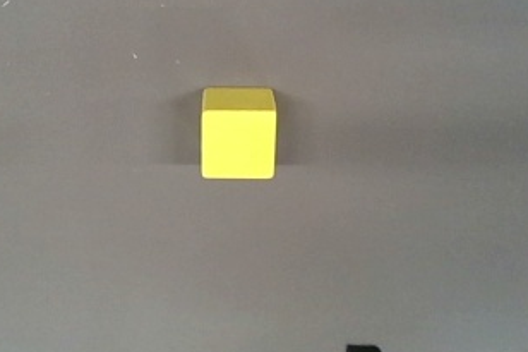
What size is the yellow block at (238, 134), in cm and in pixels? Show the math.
Physical size ≈ 6.4 cm
Endpoints: (238, 88), (238, 177)
Apparent size = 177 − 88 = 89 px
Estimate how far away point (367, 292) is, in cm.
53.8
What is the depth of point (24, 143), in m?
0.50
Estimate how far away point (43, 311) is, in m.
0.55
